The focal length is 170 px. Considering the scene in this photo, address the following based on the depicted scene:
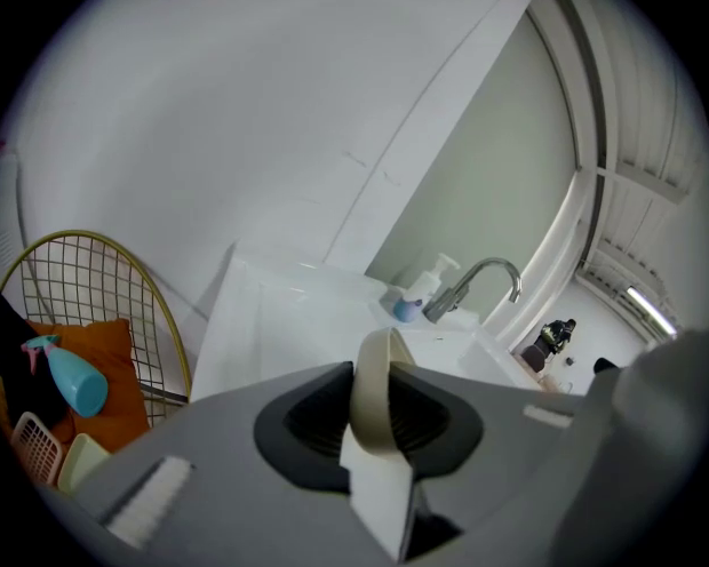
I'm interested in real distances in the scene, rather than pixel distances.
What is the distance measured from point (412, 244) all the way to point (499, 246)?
0.597 metres

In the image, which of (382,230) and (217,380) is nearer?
(217,380)

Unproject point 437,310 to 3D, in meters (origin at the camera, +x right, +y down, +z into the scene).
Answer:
(0.231, 0.076, 0.451)

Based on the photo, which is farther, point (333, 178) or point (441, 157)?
point (441, 157)

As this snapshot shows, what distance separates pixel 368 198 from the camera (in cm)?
27.5

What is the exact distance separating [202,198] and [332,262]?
0.238 metres

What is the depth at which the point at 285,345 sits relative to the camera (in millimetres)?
173

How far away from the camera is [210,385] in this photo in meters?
0.096

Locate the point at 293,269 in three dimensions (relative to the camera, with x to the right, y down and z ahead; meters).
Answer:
(-0.099, -0.023, 0.269)

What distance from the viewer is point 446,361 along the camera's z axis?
45.8cm

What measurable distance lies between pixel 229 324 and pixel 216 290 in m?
0.185

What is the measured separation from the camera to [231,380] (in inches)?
4.35

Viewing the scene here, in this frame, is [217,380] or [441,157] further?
[441,157]

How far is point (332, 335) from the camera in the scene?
23.4 centimetres

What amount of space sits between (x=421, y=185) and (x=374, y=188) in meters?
0.245

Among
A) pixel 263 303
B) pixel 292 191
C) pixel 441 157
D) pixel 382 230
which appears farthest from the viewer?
pixel 441 157

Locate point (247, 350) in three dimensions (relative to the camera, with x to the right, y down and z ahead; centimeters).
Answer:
(-9.9, 6.3, 14.0)

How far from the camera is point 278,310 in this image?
207 millimetres

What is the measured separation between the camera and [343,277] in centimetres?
32.7

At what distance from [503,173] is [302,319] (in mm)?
850

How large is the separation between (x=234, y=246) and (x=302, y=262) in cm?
11.5

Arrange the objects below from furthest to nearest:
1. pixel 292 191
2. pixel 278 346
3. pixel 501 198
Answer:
pixel 501 198 → pixel 292 191 → pixel 278 346

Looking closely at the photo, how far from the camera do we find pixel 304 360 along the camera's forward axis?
0.173 metres
